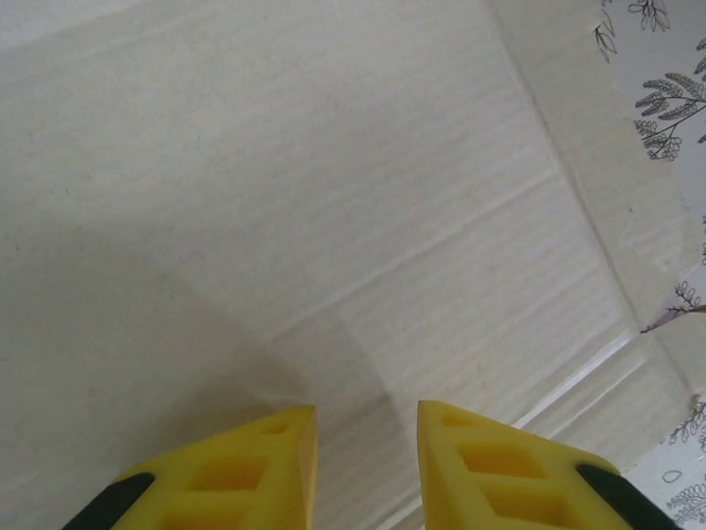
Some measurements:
Prompt: how far to strafe and how far to raise or lower to aim at the cardboard box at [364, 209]
In meters, please. Format: JSON Use signs: + is left and up.
Response: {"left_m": 0.000, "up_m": 0.038}

Prompt: How much farther forward along the gripper's pointing direction is the cardboard box than the fingertips? In meters, please. Format: JSON
Response: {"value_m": 0.031}

